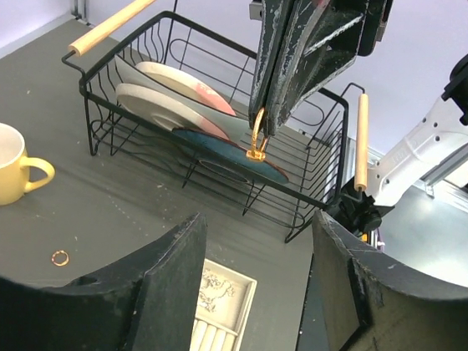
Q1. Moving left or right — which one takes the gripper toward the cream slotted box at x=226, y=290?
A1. left

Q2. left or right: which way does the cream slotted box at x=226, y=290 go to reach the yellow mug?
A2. left

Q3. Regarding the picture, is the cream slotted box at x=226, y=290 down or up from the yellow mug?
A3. down

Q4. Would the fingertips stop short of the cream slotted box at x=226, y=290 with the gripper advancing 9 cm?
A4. yes

